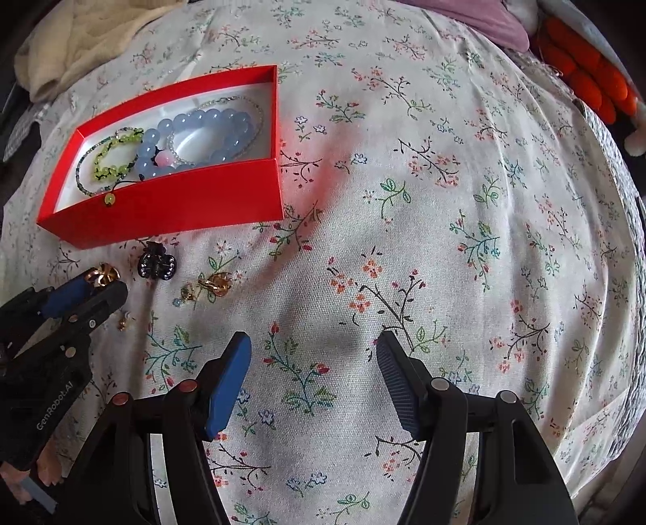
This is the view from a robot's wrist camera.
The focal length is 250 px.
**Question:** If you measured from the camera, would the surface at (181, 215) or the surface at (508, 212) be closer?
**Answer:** The surface at (181, 215)

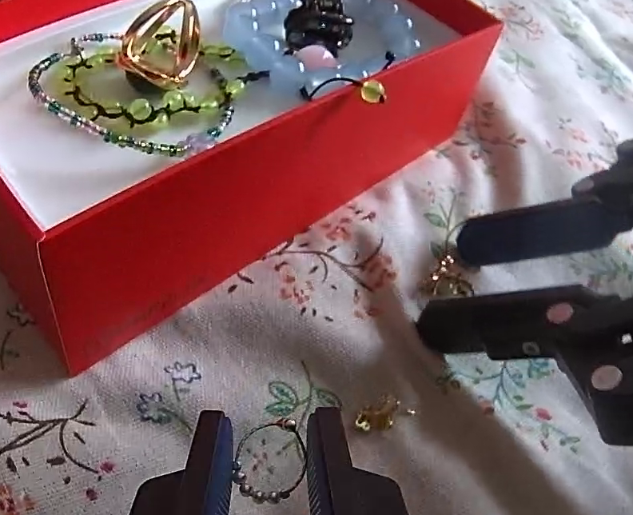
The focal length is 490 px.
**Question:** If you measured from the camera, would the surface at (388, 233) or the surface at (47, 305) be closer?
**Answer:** The surface at (47, 305)

